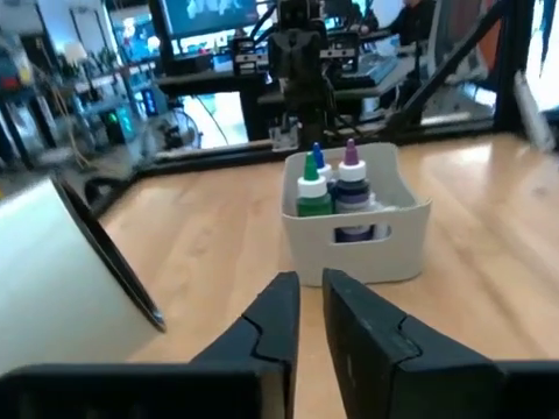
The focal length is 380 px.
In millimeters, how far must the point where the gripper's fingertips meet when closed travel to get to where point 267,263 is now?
322

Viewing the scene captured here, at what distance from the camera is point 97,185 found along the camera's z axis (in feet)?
2.329

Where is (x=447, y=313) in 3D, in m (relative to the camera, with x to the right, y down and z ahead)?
(0.142, 0.088, 0.318)

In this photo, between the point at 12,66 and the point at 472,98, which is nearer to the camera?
the point at 472,98

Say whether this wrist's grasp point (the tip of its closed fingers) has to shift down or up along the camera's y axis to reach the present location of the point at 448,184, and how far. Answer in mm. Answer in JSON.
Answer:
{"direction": "up", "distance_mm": 56}

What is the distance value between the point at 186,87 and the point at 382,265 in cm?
106.1

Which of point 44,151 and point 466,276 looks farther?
point 44,151

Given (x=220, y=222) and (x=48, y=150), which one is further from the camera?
(x=48, y=150)

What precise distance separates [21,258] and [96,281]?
0.101 ft

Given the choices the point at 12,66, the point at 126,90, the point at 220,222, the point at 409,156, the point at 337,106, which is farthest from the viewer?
the point at 126,90

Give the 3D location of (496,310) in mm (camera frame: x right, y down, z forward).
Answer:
(181, 84, 314)

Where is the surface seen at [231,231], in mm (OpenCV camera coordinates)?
(-66, 29, 513)

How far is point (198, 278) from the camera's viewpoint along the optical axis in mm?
420

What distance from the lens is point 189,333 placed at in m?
0.340

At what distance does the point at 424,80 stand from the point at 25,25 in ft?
14.731

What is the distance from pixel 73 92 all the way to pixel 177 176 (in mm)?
4019

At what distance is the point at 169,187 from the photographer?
709 mm

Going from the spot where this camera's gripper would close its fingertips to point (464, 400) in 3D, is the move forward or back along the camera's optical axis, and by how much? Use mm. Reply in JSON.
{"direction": "back", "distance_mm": 68}

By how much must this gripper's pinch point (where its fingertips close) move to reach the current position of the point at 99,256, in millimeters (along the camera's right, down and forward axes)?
(-89, 1, 57)

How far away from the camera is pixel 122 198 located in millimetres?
692

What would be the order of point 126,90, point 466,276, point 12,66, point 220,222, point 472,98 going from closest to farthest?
1. point 466,276
2. point 220,222
3. point 472,98
4. point 12,66
5. point 126,90

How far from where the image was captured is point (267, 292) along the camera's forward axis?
88 mm

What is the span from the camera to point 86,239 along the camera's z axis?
0.546 ft

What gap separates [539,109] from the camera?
64.0cm

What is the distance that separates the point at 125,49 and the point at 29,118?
1.258m

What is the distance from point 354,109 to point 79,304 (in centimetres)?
91.8

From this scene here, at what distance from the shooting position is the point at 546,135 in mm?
622
